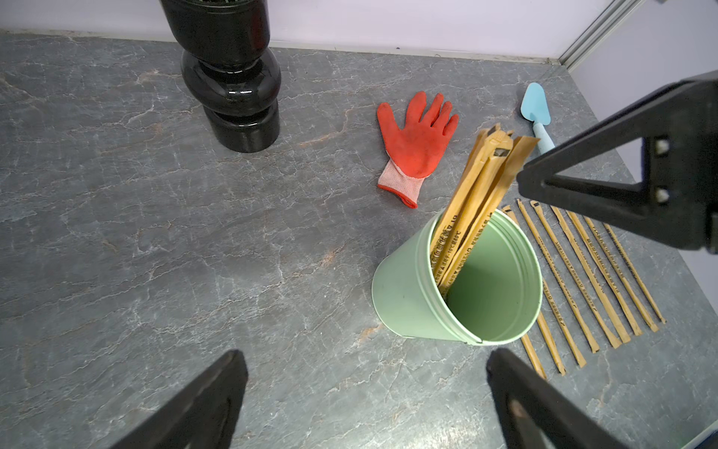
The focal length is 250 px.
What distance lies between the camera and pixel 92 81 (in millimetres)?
340

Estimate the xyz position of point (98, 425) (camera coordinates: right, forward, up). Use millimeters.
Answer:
(-239, 228, -173)

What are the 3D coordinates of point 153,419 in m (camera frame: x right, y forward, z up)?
(-0.052, 0.063, -0.046)

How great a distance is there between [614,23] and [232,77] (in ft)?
2.722

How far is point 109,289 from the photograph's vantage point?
0.265 m

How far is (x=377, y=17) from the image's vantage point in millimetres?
467

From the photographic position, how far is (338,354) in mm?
293

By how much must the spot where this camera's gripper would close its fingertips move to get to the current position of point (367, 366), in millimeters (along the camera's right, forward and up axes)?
(6, 200, -109)

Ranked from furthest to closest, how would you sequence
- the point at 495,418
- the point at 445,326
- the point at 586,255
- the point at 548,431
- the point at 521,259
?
the point at 586,255 > the point at 495,418 > the point at 521,259 > the point at 445,326 > the point at 548,431

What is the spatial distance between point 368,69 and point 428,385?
0.487 metres

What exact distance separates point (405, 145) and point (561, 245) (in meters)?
0.313

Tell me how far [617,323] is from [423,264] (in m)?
0.434

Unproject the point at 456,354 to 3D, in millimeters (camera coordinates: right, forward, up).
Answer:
(122, 325, -161)

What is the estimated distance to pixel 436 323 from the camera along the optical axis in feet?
0.634

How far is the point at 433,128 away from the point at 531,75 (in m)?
0.359

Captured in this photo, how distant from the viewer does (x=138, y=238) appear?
0.945 feet

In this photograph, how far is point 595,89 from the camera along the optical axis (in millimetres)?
613

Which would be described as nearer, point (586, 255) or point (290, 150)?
point (290, 150)

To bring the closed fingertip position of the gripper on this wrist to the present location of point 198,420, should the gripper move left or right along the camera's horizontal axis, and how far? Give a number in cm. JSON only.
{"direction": "left", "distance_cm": 4.6}

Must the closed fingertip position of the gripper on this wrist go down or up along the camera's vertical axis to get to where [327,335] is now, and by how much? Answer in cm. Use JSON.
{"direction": "down", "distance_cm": 7.6}

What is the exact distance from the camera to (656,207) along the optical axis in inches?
4.29

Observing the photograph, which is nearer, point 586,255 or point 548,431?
point 548,431

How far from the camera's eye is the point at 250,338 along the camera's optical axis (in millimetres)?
278

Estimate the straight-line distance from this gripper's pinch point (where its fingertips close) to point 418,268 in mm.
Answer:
112

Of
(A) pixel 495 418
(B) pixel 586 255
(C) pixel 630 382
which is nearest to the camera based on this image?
(A) pixel 495 418

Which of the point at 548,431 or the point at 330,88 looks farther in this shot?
the point at 330,88

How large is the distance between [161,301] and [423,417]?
31.7cm
